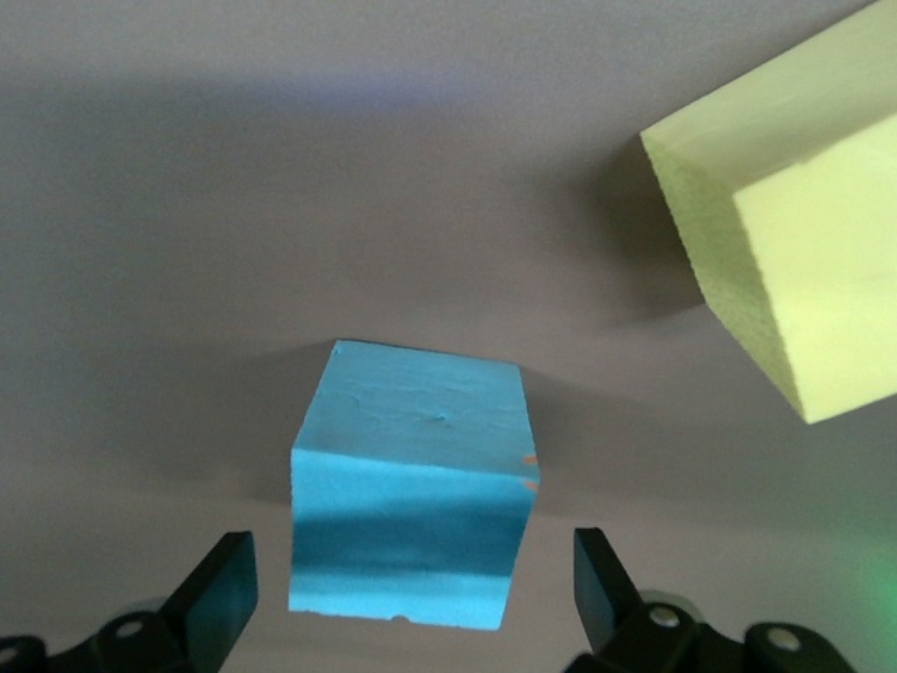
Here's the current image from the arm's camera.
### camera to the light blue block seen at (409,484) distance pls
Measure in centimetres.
12.8 centimetres

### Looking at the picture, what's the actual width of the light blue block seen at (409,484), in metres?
0.058 metres

